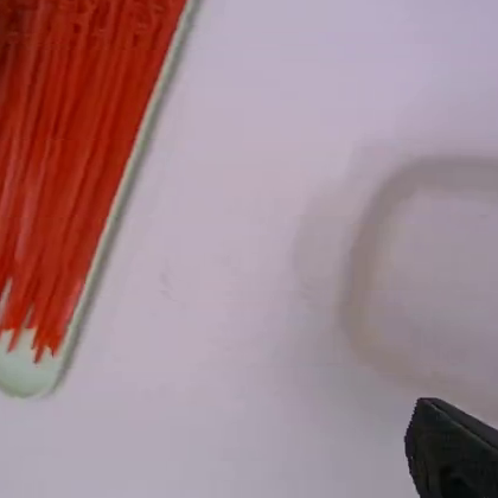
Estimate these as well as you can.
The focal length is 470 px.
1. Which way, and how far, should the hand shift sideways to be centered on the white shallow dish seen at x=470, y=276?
Right 16.3 centimeters
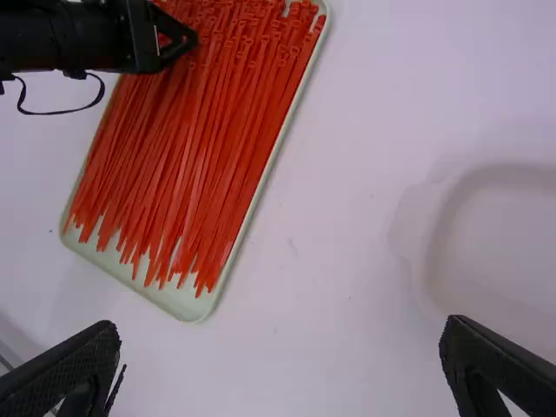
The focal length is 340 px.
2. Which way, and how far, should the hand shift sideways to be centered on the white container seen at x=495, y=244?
Right 17.1 centimeters
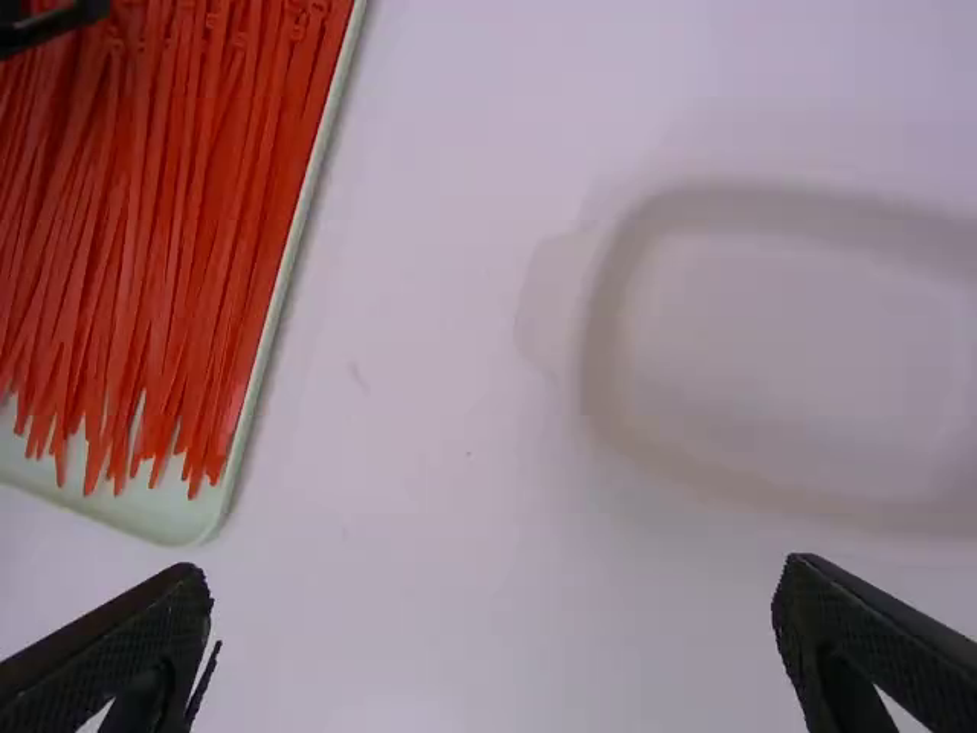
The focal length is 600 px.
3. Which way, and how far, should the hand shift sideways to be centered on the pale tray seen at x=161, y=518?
Left 19.0 centimeters
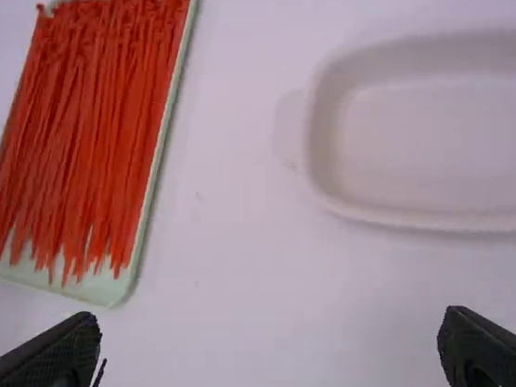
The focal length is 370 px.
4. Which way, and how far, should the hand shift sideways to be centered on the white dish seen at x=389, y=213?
Right 8.0 centimeters
